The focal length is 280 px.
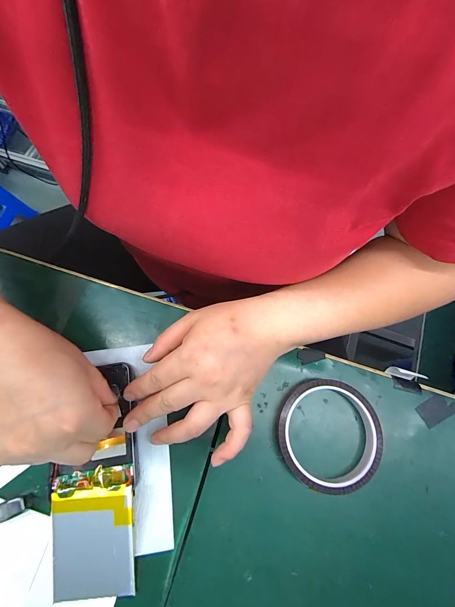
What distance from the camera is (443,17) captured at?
4.32 inches

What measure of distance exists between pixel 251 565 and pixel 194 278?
30.0 centimetres

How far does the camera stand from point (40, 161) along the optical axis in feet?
3.764

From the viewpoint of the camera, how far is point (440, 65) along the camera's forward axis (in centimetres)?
11.9

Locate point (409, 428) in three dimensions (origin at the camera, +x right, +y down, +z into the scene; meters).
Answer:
(0.177, 0.122, 0.271)

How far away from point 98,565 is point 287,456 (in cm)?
16.9

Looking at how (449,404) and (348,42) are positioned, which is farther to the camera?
(449,404)

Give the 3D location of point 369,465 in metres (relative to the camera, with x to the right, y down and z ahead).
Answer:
(0.123, 0.141, 0.242)

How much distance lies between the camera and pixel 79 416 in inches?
6.88

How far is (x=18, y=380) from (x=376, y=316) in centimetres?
28.3

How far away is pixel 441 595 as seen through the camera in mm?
230

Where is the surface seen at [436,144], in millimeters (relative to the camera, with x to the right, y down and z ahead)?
(108, -82, 144)

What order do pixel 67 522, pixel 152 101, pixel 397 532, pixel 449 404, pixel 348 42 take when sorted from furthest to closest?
pixel 449 404
pixel 397 532
pixel 67 522
pixel 152 101
pixel 348 42

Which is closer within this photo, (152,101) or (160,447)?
(152,101)

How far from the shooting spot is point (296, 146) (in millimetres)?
159

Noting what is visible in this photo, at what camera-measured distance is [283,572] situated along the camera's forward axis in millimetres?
231

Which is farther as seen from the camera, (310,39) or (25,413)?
(25,413)

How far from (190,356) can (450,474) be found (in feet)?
0.868

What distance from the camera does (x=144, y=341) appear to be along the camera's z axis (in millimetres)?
279

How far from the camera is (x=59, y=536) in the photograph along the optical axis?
0.217 m

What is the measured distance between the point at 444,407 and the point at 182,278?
0.330 meters

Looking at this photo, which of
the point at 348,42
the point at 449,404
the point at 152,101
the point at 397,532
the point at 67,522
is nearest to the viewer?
the point at 348,42

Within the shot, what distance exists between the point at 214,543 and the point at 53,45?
0.355m
